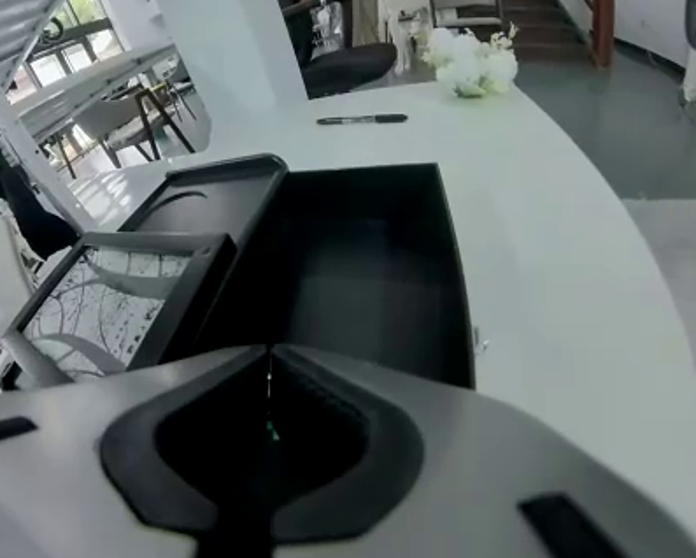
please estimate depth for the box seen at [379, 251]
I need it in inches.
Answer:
8.3in
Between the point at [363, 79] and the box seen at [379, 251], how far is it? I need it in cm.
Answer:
88.8cm
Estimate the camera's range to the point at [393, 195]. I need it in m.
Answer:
0.204m
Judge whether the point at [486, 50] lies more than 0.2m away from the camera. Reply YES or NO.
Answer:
YES
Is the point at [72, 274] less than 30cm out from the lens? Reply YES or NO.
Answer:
YES
